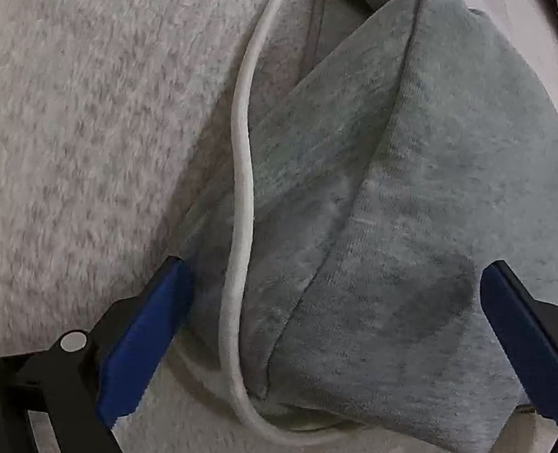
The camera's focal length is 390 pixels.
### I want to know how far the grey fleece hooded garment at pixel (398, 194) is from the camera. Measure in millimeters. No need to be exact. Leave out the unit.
114

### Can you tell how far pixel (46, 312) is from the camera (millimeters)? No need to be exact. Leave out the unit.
96

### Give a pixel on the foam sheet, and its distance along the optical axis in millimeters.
not visible

